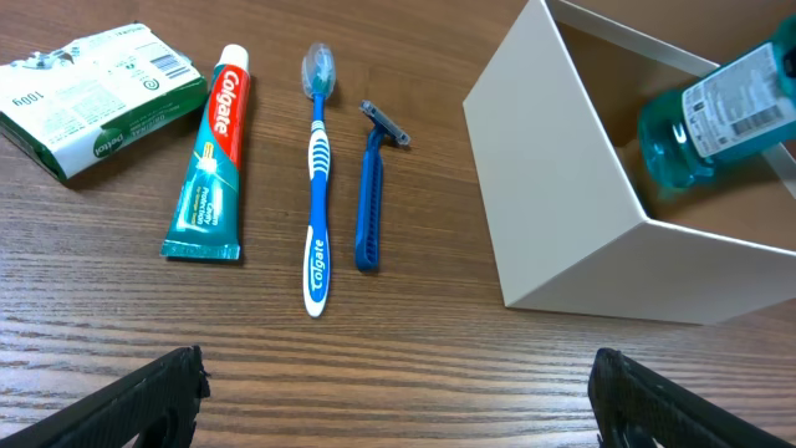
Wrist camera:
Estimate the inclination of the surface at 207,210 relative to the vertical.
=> 79 deg
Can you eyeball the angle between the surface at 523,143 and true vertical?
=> 1 deg
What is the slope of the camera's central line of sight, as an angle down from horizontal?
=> 51 deg
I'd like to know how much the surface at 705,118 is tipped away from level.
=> 86 deg
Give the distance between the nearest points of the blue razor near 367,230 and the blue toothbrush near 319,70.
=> 1.4 cm
